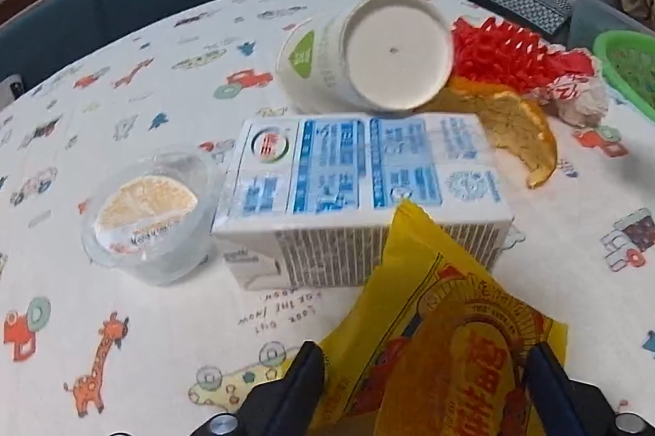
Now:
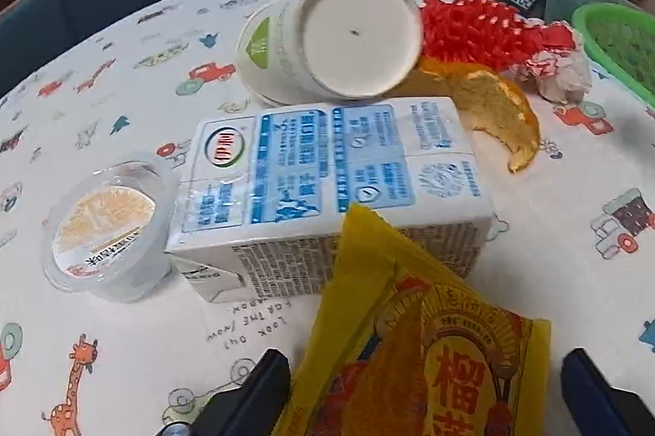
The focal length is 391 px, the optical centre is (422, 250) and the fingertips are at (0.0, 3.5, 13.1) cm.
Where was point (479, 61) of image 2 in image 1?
[504, 83]
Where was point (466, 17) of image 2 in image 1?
[494, 41]
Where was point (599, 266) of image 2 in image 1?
[608, 277]
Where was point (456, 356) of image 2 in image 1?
[482, 341]
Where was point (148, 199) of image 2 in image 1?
[189, 191]
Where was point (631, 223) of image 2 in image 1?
[639, 239]
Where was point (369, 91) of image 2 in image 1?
[404, 105]
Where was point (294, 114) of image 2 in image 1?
[335, 121]
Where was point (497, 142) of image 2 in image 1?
[518, 160]
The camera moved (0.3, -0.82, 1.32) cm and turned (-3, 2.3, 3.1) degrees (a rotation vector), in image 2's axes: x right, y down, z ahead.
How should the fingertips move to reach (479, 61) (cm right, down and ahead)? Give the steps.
Same point in image 1: (504, 83)
Lens distortion: too large to triangulate
Depth by eye ≈ 19.1 cm
Right of the camera ≈ 3.1 cm
Down from the camera ≈ -10.1 cm
From the fingertips = (right, down, depth) - fingertips = (3.1, -10.1, 19.1) - (0.0, 3.5, 13.1) = (3.1, -13.6, 6.0) cm
Between the fingers? no
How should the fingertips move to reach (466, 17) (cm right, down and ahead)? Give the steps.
Same point in image 1: (494, 41)
Lens distortion: too large to triangulate
Depth by eye ≈ 18.0 cm
Right of the camera ≈ 2.3 cm
Down from the camera ≈ -12.4 cm
From the fingertips = (right, down, depth) - fingertips = (2.3, -12.4, 18.0) - (0.0, 3.5, 13.1) = (2.3, -15.9, 4.9) cm
Between the fingers? no
